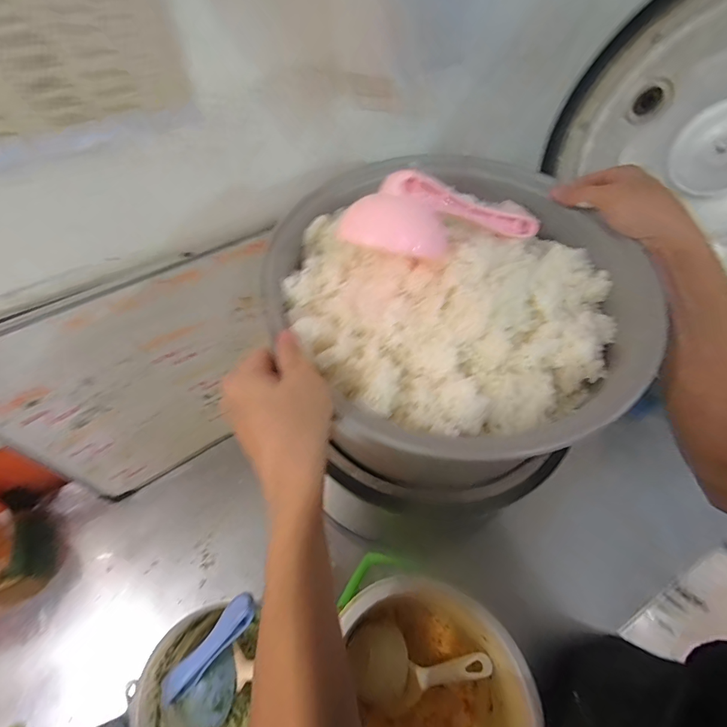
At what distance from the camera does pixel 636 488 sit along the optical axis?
685mm

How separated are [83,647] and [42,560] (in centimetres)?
15.9

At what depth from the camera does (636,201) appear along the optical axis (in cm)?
34.5

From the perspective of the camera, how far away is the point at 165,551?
63.7 cm

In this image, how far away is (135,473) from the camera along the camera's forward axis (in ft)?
2.150

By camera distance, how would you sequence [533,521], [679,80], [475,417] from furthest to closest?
1. [533,521]
2. [679,80]
3. [475,417]

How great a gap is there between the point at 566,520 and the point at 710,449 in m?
0.412

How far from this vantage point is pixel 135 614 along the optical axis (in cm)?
59.1

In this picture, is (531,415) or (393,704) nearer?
(531,415)

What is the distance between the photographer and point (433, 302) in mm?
328

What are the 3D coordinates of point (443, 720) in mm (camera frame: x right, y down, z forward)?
(102, 456, 484)

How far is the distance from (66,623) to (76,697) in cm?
10.5

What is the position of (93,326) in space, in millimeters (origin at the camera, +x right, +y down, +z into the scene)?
(-317, -44, 443)

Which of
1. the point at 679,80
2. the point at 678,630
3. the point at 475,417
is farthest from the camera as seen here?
the point at 678,630

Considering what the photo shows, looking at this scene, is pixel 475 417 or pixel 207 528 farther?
pixel 207 528

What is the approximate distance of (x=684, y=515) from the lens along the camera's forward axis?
659 mm

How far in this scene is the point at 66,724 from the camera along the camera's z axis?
0.518m

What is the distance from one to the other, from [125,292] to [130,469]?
1.147 feet

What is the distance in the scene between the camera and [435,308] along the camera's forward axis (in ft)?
1.068

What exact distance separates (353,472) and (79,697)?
1.802 ft

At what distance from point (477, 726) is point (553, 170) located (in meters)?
0.704

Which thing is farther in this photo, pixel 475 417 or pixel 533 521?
pixel 533 521

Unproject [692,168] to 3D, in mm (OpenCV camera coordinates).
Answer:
(340, -202, 392)
